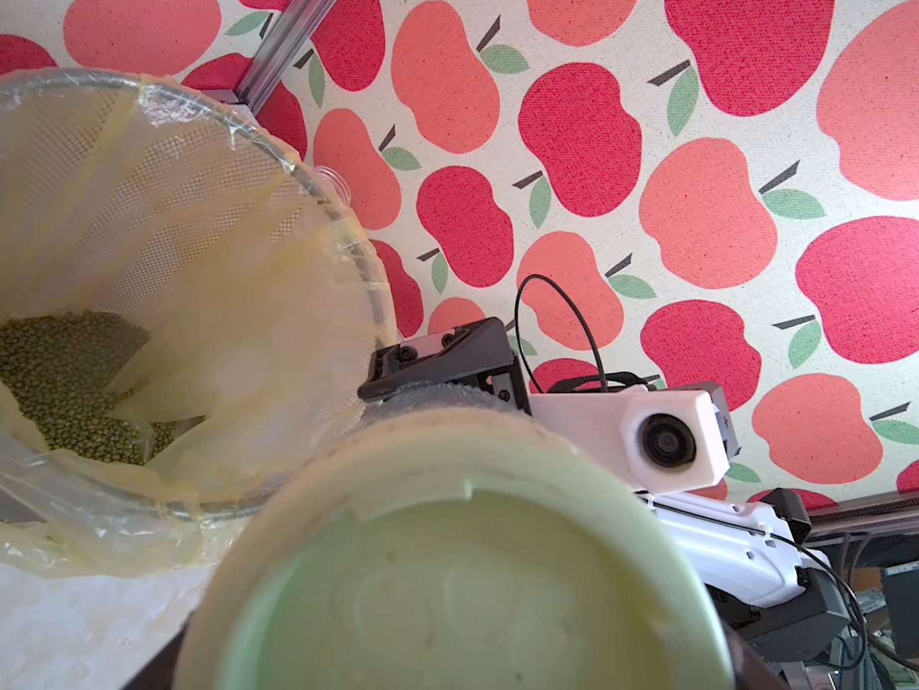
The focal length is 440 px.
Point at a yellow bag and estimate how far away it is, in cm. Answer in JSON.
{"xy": [74, 189], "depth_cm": 26.3}
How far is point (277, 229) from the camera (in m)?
0.33
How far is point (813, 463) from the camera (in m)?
0.66
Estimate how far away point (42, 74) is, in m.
0.21
